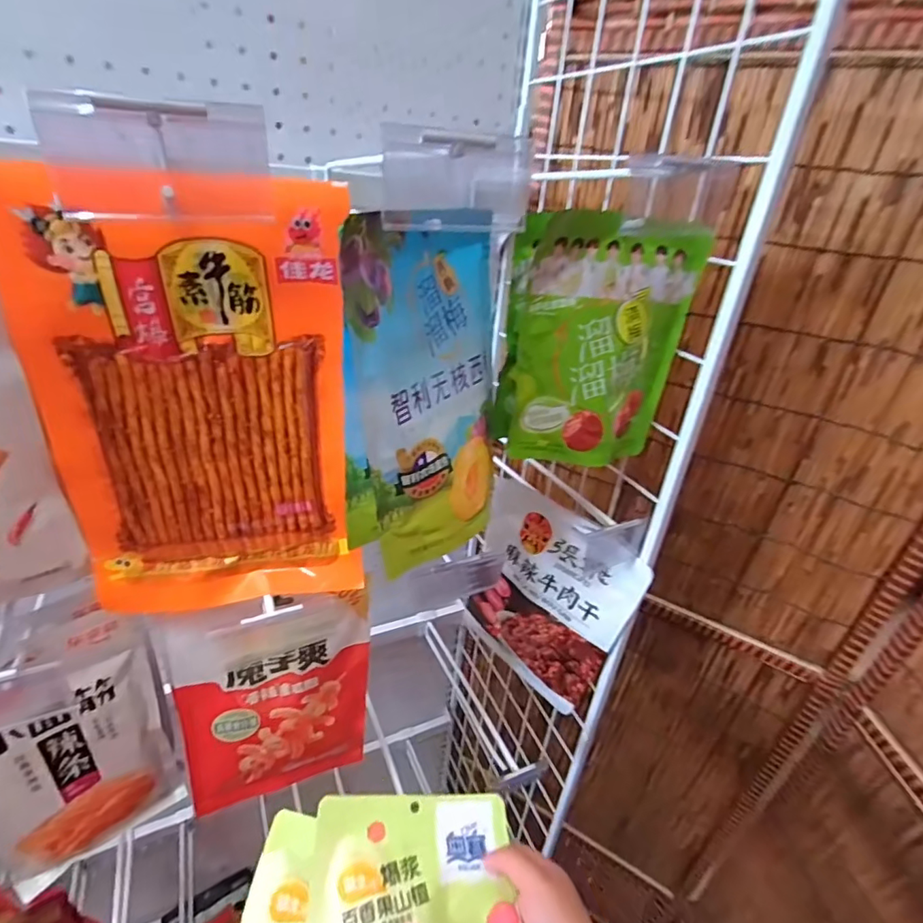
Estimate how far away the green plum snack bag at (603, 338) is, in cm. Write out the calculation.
Endpoints: (619, 212), (583, 466)
Real size ~ 19.3 cm
Apparent size = sqrt((619 - 583)**2 + (466 - 212)**2) = 257 px
Focal length ~ 510 px
Depth = focal length * real size / apparent size = 510 * 19.3 / 257 = 38.3 cm
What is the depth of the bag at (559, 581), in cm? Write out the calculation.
Endpoints: (635, 520), (575, 711)
Real size ~ 22.2 cm
Apparent size = sqrt((635 - 575)**2 + (711 - 520)**2) = 200 px
Depth = focal length * real size / apparent size = 510 * 22.2 / 200 = 56.6 cm
